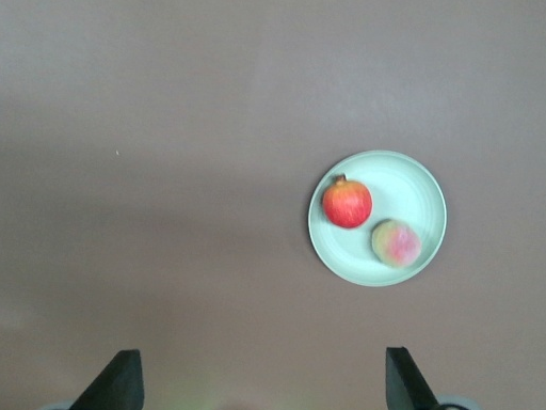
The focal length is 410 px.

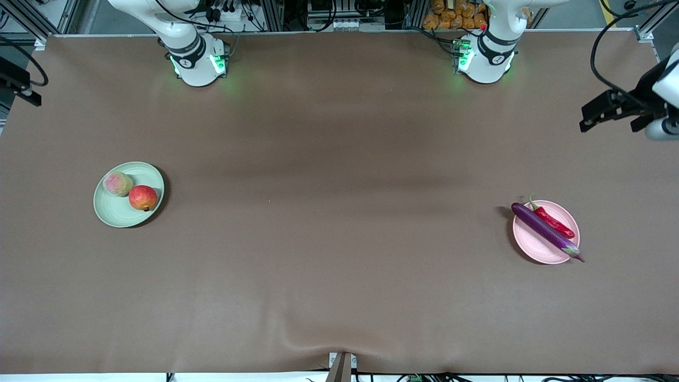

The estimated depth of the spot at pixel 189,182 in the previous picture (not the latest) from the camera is 706 millimeters.
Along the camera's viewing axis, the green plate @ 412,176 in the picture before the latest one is 665 millimeters out.
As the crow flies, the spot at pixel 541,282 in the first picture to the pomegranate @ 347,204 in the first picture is 378 millimeters.
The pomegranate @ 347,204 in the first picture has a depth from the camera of 615 millimeters.
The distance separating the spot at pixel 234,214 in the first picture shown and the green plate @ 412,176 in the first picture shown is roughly 303 millimeters.
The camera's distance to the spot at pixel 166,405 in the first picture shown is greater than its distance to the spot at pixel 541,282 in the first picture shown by 107 millimeters.
